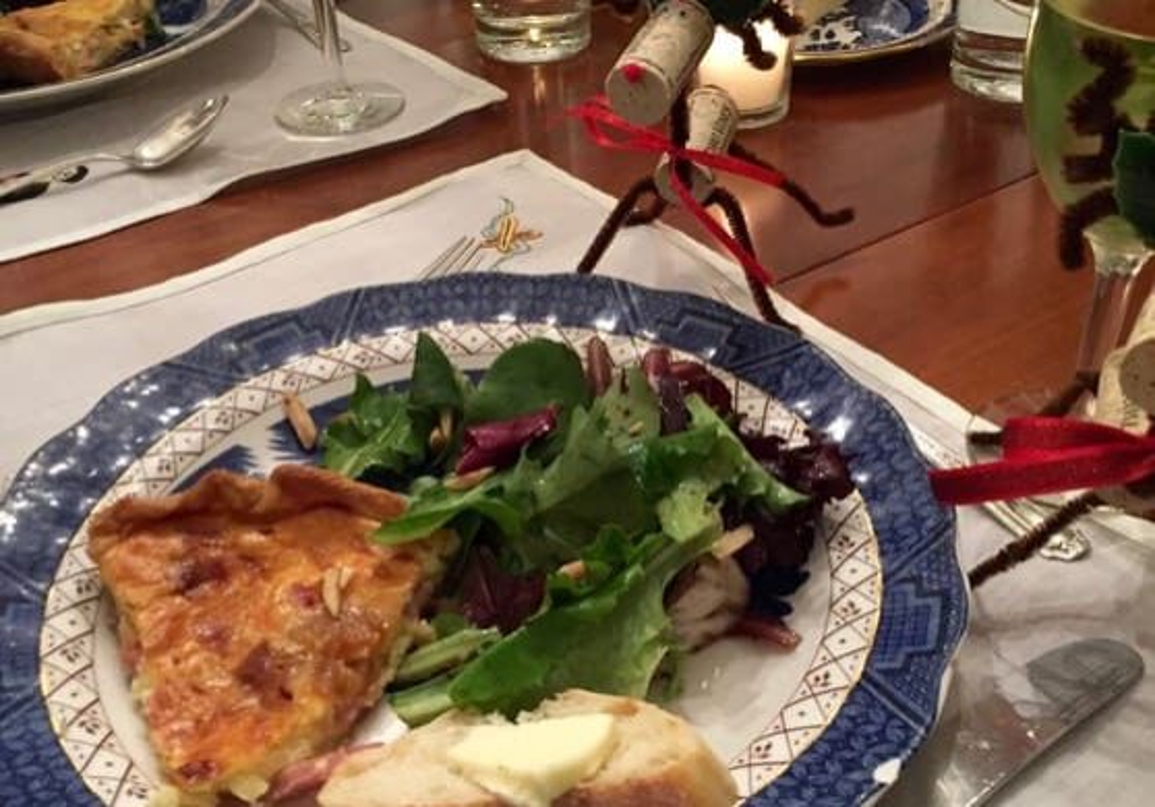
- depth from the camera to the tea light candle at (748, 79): 897 millimeters.
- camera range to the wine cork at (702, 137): 731 millimeters.
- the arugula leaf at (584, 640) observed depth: 600 millimeters.
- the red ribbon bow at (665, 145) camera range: 736 millimeters.
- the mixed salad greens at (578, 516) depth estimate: 639 millimeters.
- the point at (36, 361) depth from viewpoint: 777 millimeters.
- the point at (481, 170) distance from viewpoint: 885 millimeters.
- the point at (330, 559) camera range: 641 millimeters.
